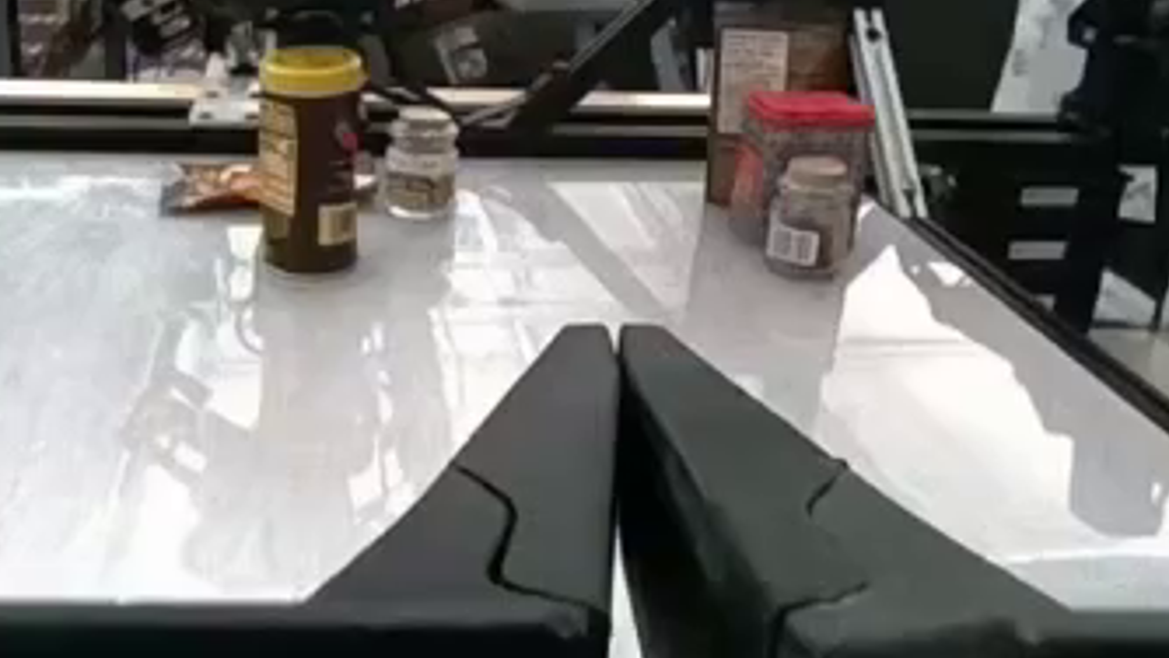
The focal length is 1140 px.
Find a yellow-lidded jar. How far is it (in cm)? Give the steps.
Position in the image: (313, 75)
Edge pixels: (305, 271), (314, 48)
Apparent span = √((314 − 305)² + (271 − 48)²) = 223 px
True span ≈ 11.1 cm
Distance = focal length × true span ÷ apparent span = 1140 × 11.1 ÷ 223 = 56.7 cm
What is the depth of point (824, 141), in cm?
60.6
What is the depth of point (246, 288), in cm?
54.7
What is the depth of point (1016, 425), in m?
0.470
